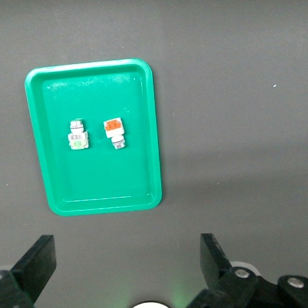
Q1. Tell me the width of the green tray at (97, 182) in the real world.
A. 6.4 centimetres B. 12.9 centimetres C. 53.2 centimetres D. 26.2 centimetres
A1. D

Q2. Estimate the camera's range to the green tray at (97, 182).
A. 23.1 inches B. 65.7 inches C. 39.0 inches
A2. A

